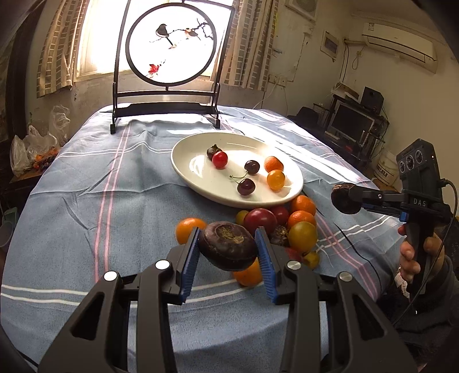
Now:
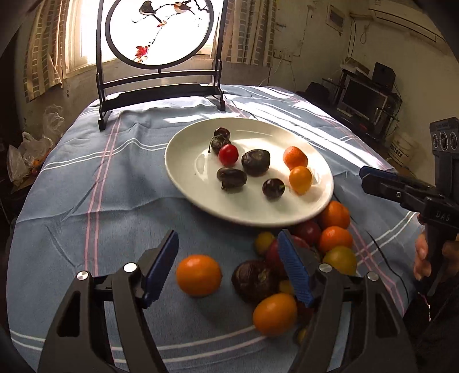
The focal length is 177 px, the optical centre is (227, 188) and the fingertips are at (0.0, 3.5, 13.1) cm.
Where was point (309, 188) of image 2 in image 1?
[282, 187]
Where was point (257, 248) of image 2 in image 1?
[236, 222]
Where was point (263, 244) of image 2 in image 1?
[240, 218]
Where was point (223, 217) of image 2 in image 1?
[213, 199]
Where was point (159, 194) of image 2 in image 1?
[164, 182]
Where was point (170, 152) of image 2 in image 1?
[175, 154]
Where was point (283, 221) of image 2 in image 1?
[258, 203]
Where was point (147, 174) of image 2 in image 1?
[155, 168]
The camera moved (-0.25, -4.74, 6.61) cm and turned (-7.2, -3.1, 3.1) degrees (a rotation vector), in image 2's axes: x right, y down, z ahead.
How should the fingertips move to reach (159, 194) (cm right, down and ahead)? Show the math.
In image 1: (164, 182)
Lens distortion: small
Without the rotation = (164, 182) rotated by (7.2, 3.1, -3.1) degrees = (173, 163)
Disparity in y = 163 - 194 = -31 px
Pixels from centre = 163 - 188 = -25 px
Depth = (focal length × move down - pixels from centre × move ahead) / disparity = (177 × (-4.74) - (-25) × 6.61) / (-31) = (-838.98 - (-165.25)) / (-31) = -673.73 / (-31) = 21.7 cm
Right of the camera ≈ -8.9 cm
Down from the camera ≈ 0.8 cm
From the fingertips = (right, down, depth) - fingertips = (-8.9, 0.8, 21.7) - (0.0, 3.5, 13.1) = (-8.9, -2.7, 8.6) cm
Between the fingers? no
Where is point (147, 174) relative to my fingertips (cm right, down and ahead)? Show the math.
In image 1: (155, 168)
Lens distortion: small
Without the rotation = (155, 168) rotated by (7.2, 3.1, -3.1) degrees = (163, 149)
Disparity in y = 149 - 174 = -25 px
Pixels from centre = 149 - 188 = -39 px
Depth = (focal length × move down - pixels from centre × move ahead) / disparity = (177 × (-4.74) - (-39) × 6.61) / (-25) = (-838.98 - (-257.79)) / (-25) = -581.19 / (-25) = 23.2 cm
Right of the camera ≈ -11.4 cm
Down from the camera ≈ -1.9 cm
From the fingertips = (right, down, depth) - fingertips = (-11.4, -1.9, 23.2) - (0.0, 3.5, 13.1) = (-11.4, -5.4, 10.1) cm
Between the fingers? no
